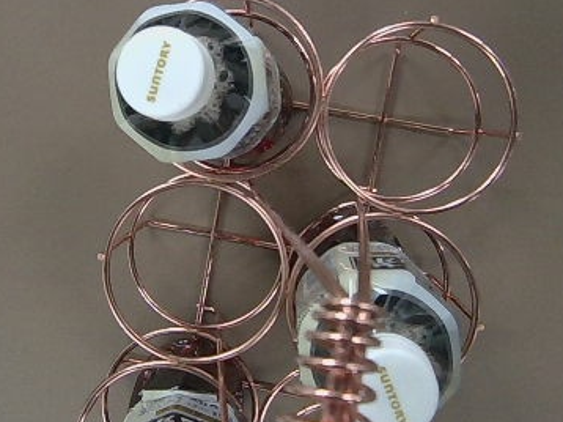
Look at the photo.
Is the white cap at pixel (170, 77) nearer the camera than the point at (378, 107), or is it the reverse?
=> It looks like the white cap at pixel (170, 77) is nearer.
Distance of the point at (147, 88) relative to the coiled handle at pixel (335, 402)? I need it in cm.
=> Roughly 13.0 centimetres in a straight line.
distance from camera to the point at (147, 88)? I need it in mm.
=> Roughly 259 millimetres.
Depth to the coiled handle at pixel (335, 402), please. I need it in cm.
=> Around 26.8 centimetres.
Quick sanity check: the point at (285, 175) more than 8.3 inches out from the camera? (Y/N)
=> Y
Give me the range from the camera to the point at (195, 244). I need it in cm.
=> The depth is 45.5 centimetres.
